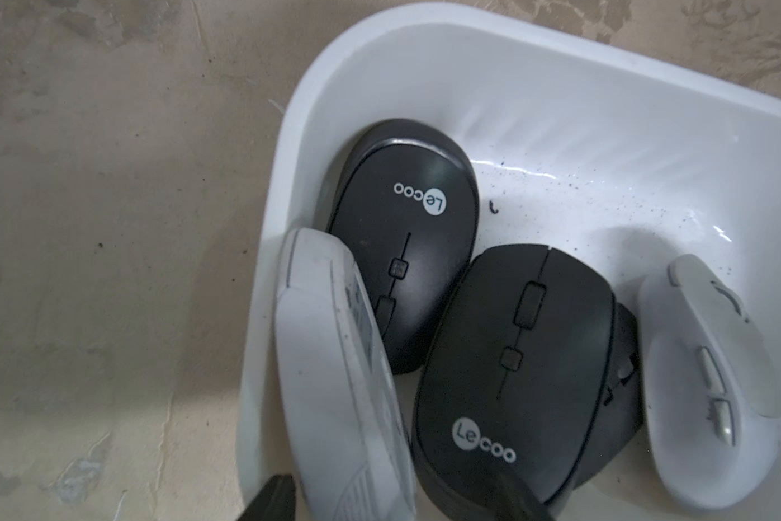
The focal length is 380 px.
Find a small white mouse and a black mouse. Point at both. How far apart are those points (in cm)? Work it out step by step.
Small white mouse: at (712, 393), depth ≈ 14.4 cm
Black mouse: at (406, 206), depth ≈ 13.4 cm
Offset across the image ≈ 13.5 cm
Depth offset = 14.4 − 13.4 = 1.0 cm
Straight-line distance = √(offset across the image² + depth offset²) = √(13.5² + 1.0²) = 13.5 cm
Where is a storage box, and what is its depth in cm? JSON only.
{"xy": [637, 162], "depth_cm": 16.7}
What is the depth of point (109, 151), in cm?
14.4
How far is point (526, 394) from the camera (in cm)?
12.1
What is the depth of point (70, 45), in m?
0.142
